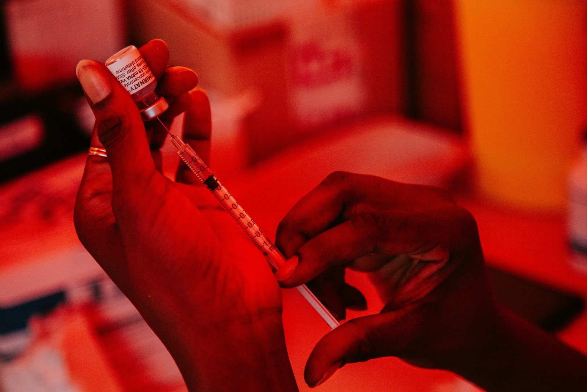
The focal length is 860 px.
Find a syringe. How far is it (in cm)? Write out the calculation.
Pixel: (243, 219)
Opposite edges: (157, 118), (334, 327)
Span in the image = √((334 − 157)² + (327 − 118)²) = 274 px
Physical span ≈ 13.2 cm
Depth = focal length × physical span / span in the image = 860 × 13.2 / 274 = 41.4 cm
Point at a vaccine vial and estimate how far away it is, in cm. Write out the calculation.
Pixel: (137, 81)
Opposite edges: (119, 51), (158, 115)
Span in the image = √((158 − 119)² + (115 − 51)²) = 75 px
Physical span ≈ 3.3 cm
Depth = focal length × physical span / span in the image = 860 × 3.3 / 75 = 37.8 cm
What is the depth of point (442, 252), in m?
0.42
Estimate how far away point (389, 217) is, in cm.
40.6
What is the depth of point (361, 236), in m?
0.40
